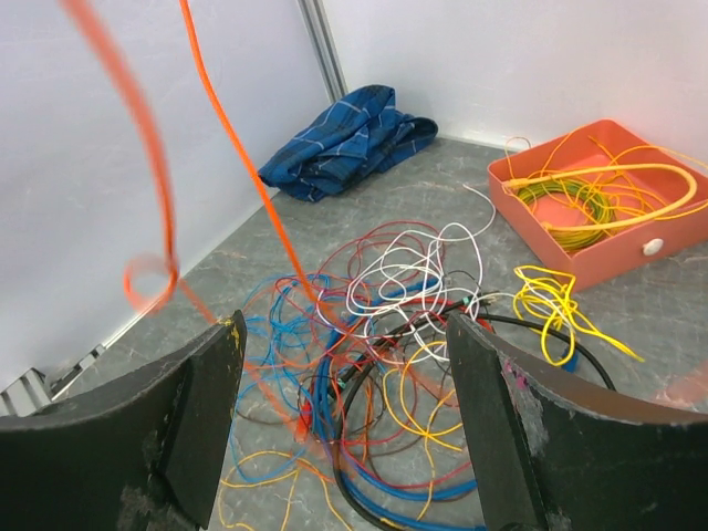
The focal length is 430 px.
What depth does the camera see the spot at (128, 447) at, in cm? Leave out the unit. 7.2
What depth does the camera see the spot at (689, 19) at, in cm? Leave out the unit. 46.4
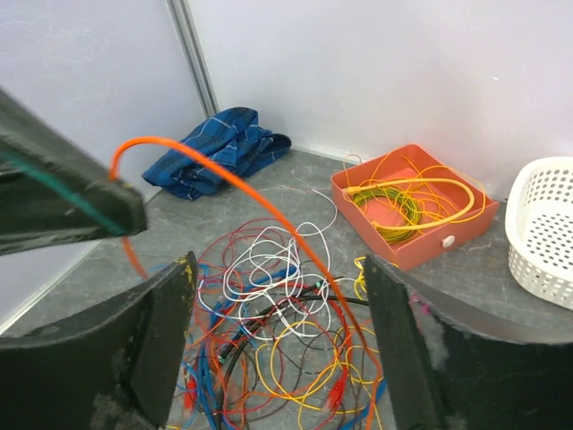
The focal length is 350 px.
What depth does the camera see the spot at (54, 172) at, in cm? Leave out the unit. 10.3
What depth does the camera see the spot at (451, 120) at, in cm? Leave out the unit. 59.1
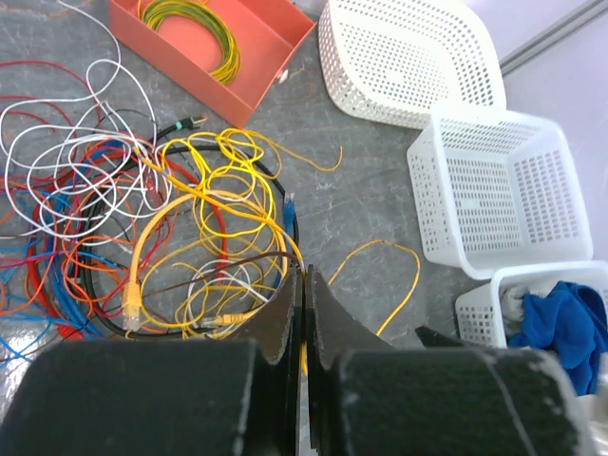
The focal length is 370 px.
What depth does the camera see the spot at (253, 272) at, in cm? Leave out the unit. 45.9
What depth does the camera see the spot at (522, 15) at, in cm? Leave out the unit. 70.3
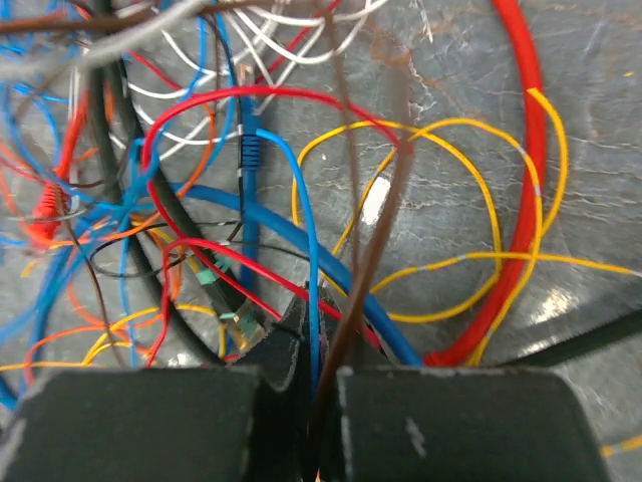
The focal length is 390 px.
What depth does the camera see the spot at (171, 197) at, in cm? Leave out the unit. 15.3
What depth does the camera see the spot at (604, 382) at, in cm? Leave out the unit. 12.4
